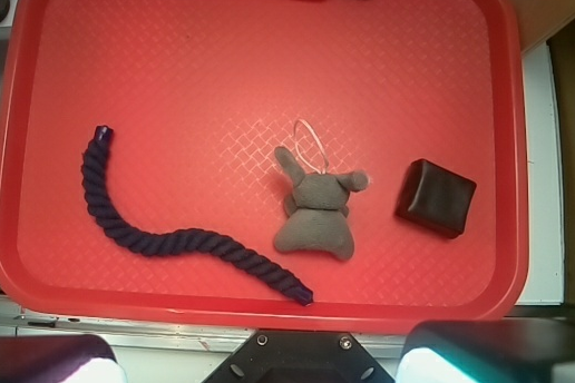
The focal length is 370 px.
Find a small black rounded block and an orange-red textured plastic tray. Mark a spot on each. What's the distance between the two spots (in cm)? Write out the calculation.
Small black rounded block: pixel (436, 197), depth: about 26.5 cm
Orange-red textured plastic tray: pixel (187, 51), depth: about 29.7 cm
Gap in the image plane: about 22.3 cm
Depth gap = 29.7 - 26.5 = 3.2 cm
Total distance = sqrt(gap in the image plane^2 + depth gap^2) = sqrt(22.3^2 + 3.2^2) = 22.5 cm
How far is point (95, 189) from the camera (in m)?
0.282
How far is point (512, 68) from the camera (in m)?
0.277
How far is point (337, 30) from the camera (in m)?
0.295
